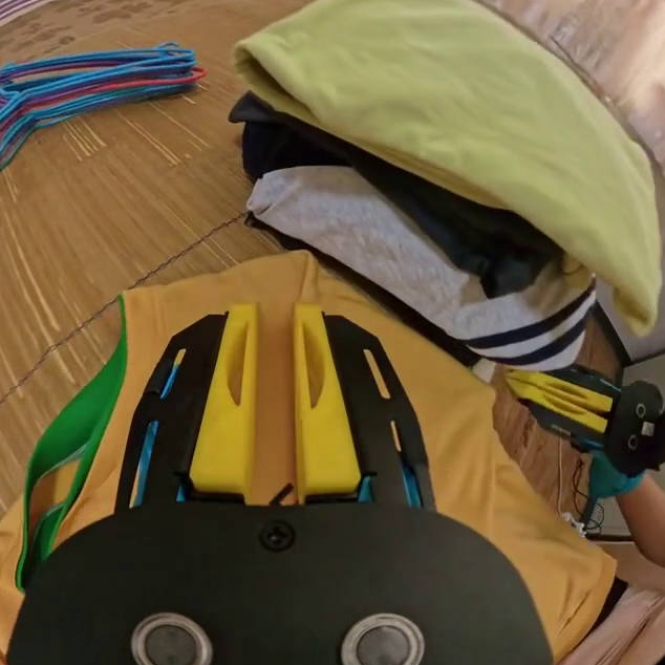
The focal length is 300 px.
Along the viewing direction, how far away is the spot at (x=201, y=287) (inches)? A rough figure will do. 8 in
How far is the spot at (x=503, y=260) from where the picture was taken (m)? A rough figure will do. 0.16 m
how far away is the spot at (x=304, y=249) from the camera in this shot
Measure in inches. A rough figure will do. 10 in
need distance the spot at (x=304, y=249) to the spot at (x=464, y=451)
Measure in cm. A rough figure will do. 22 cm
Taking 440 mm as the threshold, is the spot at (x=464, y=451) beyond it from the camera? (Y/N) N
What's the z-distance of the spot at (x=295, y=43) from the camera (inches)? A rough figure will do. 4 in
